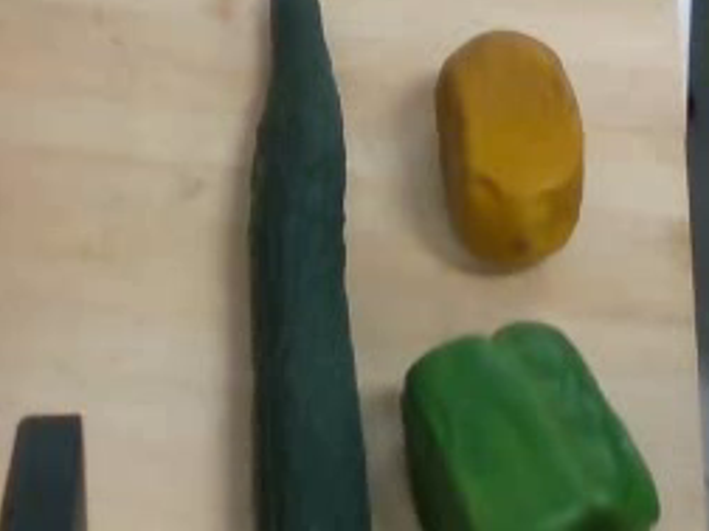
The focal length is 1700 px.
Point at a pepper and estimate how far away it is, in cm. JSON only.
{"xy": [535, 498], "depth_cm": 52.6}
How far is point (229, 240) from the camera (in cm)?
63.8
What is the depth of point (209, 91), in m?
0.68
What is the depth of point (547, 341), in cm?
56.2
